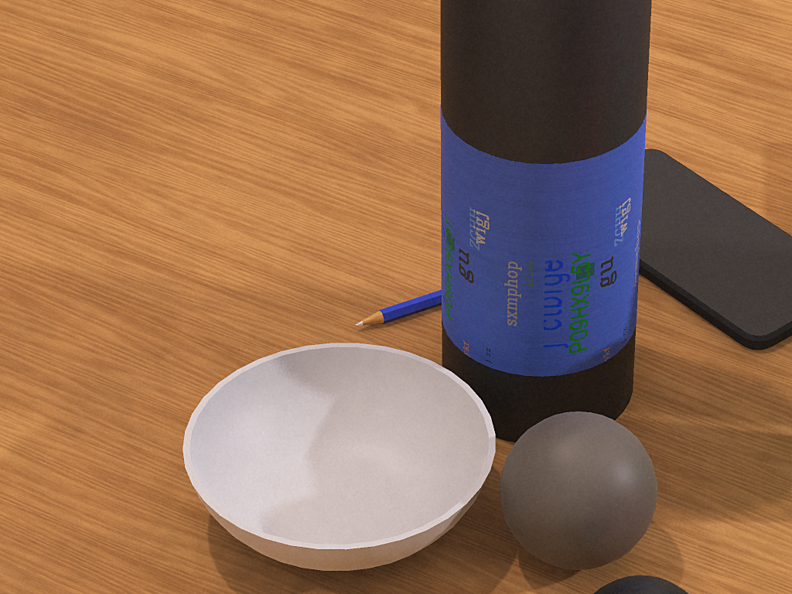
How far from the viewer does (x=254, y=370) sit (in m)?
1.292

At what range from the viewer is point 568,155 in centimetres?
121.2

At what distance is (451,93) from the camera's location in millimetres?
1223

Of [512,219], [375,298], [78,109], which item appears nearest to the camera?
[512,219]

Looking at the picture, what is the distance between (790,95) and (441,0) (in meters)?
0.364

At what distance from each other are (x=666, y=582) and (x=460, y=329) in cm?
18.1

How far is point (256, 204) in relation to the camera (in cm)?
145.5

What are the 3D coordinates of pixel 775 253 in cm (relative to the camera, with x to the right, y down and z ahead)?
(18.2, -2.1, 140.5)

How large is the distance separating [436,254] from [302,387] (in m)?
0.145

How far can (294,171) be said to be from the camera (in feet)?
4.845

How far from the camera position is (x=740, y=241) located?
141.2 cm

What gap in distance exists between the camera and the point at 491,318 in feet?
4.176

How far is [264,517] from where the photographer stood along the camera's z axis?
126.9cm

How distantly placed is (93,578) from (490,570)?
16.9cm

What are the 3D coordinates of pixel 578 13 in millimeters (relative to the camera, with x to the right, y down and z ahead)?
(73, -114, 1170)

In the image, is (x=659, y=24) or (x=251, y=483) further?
(x=659, y=24)

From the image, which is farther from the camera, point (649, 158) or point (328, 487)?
point (649, 158)
